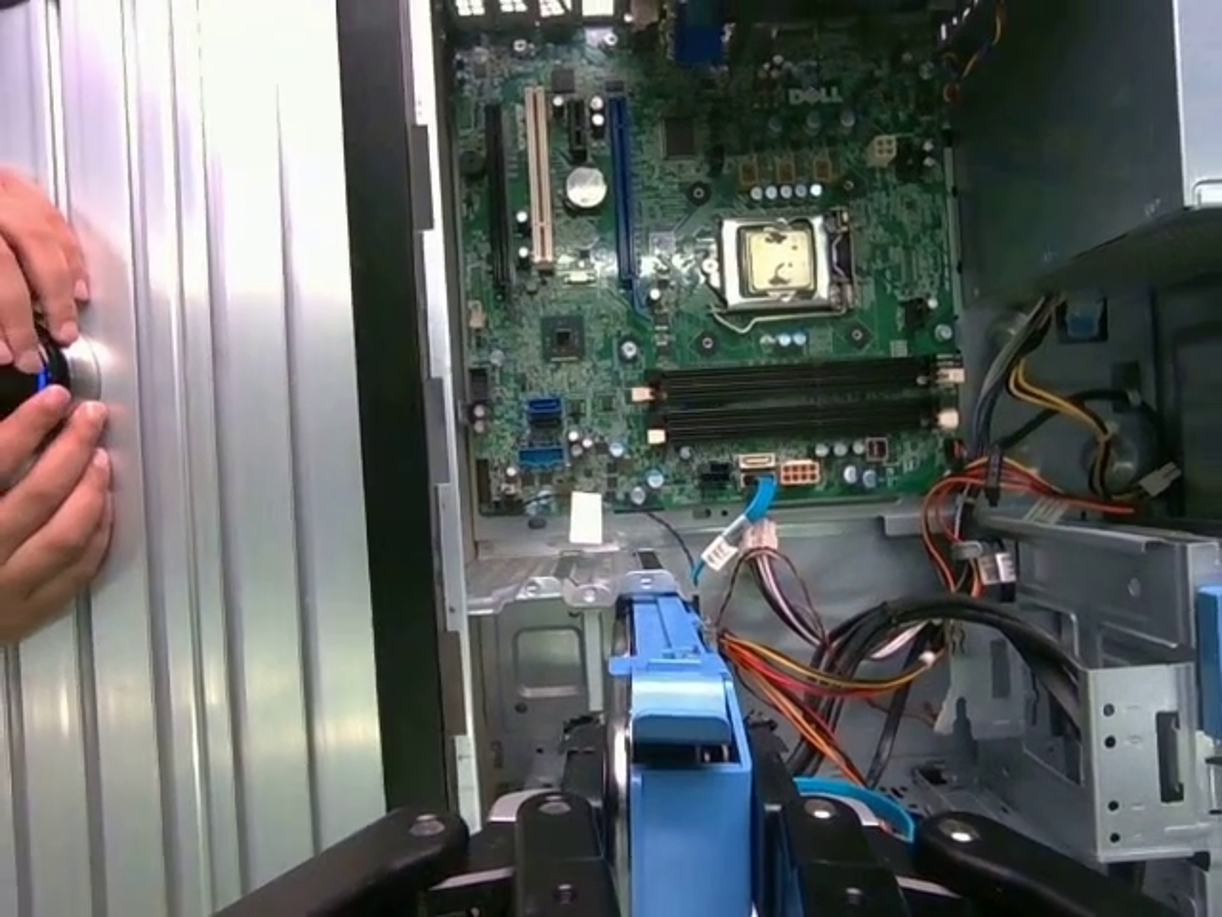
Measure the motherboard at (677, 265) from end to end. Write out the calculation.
Physical span ≈ 24.8 cm
Opposite edges: (462, 275), (948, 253)
Span in the image = √((948 - 462)² + (275 - 253)²) = 486 px
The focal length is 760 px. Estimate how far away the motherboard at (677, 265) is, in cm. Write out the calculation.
Depth = focal length × physical span / span in the image = 760 × 24.8 / 486 = 38.8 cm
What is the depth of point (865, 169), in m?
0.381
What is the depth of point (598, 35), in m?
0.383
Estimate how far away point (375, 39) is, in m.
0.221
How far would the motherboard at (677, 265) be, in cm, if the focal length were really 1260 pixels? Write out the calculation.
Depth = focal length × physical span / span in the image = 1260 × 24.8 / 486 = 64.3 cm
